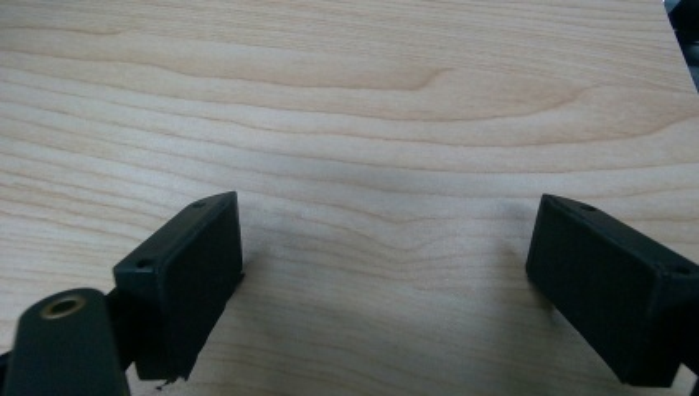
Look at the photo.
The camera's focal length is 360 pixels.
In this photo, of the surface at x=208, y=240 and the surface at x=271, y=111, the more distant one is the surface at x=271, y=111.
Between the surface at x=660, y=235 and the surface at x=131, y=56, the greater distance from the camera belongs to the surface at x=131, y=56.
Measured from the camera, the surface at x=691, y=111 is 5 inches away.
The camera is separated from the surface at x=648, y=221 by 4 inches.
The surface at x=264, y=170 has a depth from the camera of 5 inches.
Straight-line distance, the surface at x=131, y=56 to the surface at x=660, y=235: 8 inches.
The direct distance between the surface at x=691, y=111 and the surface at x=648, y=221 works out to 2 inches.
